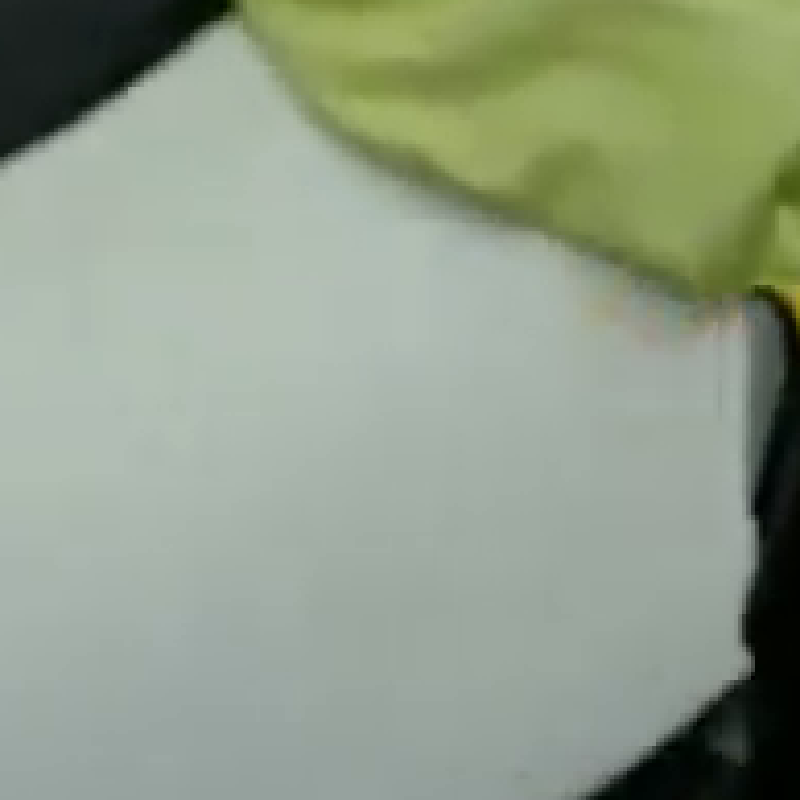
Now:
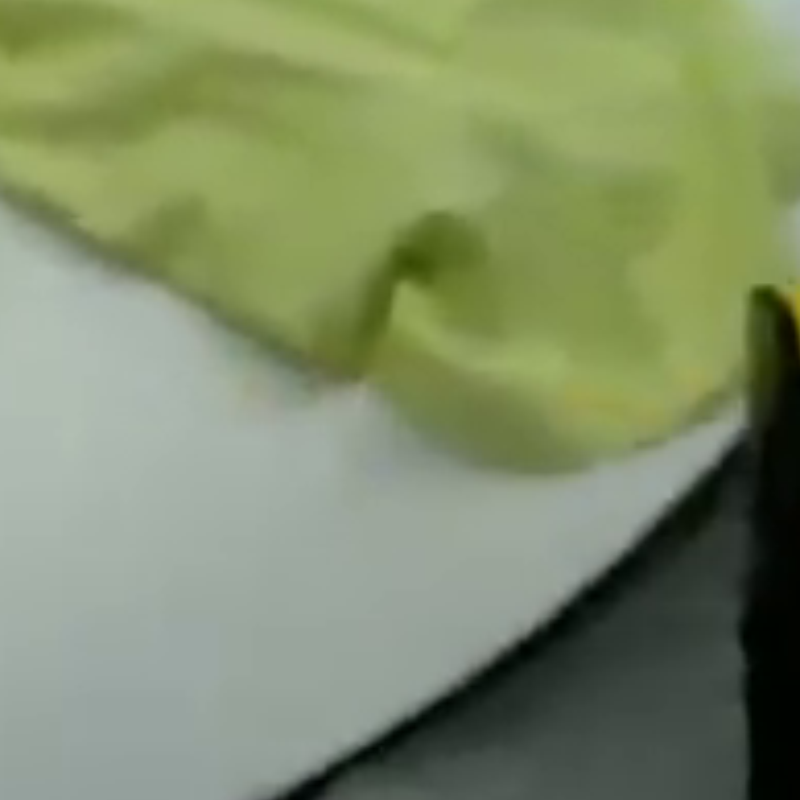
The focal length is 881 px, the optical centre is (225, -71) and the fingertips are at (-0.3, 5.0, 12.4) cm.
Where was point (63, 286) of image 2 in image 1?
[442, 239]
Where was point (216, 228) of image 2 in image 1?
[606, 170]
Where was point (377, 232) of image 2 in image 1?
[761, 160]
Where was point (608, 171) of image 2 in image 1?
out of view
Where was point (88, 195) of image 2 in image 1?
[461, 147]
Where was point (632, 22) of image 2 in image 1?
out of view
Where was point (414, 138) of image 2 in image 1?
[776, 67]
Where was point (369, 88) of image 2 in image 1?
[725, 22]
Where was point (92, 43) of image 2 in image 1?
out of view
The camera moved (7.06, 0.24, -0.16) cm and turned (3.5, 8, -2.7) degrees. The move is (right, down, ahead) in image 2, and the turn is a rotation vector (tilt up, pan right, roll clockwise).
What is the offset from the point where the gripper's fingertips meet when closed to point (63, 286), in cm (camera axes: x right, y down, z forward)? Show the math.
Match in image 1: (442, 239)
Lens distortion: too large to triangulate
Depth ≈ 23.0 cm
Right of the camera ≈ -4.5 cm
Down from the camera ≈ 10.0 cm
From the fingertips = (right, down, depth) - fingertips = (-4.5, 10.0, 23.0) - (-0.3, 5.0, 12.4) = (-4.2, 5.0, 10.6) cm
Between the fingers? no
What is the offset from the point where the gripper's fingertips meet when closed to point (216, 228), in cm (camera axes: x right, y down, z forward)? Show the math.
Match in image 1: (606, 170)
Lens distortion: too large to triangulate
Depth ≈ 23.0 cm
Right of the camera ≈ -0.2 cm
Down from the camera ≈ 8.1 cm
From the fingertips = (right, down, depth) - fingertips = (-0.2, 8.1, 23.0) - (-0.3, 5.0, 12.4) = (0.1, 3.1, 10.6) cm
Between the fingers? no
